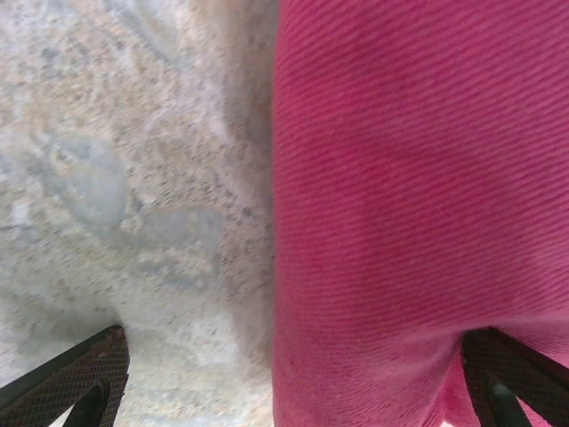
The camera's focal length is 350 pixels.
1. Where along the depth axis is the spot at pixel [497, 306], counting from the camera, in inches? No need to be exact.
3 inches
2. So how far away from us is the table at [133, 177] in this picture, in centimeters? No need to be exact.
8 centimeters
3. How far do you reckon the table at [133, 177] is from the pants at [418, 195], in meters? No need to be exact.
0.06 meters
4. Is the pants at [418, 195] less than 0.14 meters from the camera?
yes
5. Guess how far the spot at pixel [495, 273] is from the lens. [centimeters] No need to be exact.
7 centimeters
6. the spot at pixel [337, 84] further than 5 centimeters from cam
yes
